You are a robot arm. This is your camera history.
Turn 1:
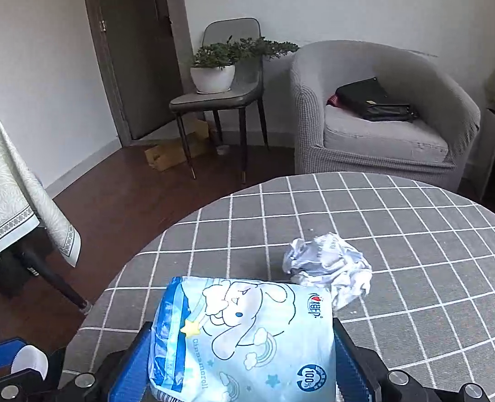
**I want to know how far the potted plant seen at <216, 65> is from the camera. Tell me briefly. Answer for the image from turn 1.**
It's roughly 1181 millimeters from the lens.

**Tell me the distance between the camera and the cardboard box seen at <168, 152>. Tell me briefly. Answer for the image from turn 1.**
It's about 1682 millimeters away.

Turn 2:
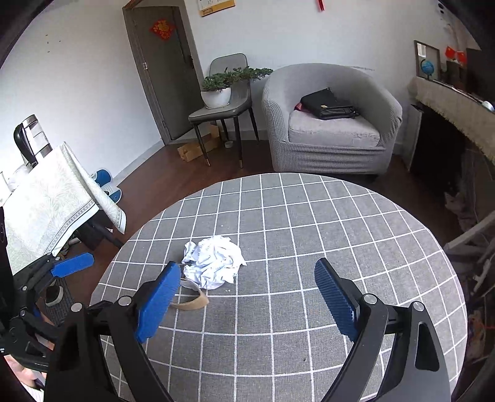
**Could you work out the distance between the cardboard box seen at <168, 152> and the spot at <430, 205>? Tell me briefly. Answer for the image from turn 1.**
My estimate is 1601 millimeters.

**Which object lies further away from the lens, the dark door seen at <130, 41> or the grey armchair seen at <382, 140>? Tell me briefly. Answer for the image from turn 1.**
The dark door is the farther one.

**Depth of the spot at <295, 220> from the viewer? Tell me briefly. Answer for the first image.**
Somewhere near 265 millimeters.

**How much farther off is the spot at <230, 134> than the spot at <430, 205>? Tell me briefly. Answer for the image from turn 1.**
Depth difference is 1530 millimeters.

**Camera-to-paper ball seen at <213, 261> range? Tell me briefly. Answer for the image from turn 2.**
The depth is 173 millimeters.

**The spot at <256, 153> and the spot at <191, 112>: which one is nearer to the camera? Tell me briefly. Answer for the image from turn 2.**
The nearer one is the spot at <256, 153>.

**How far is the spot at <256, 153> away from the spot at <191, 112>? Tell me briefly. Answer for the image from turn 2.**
My estimate is 1553 millimeters.

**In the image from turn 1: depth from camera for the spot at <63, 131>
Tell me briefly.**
It's about 1703 millimeters away.

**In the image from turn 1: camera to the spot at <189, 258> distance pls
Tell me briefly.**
Looks like 236 millimeters.

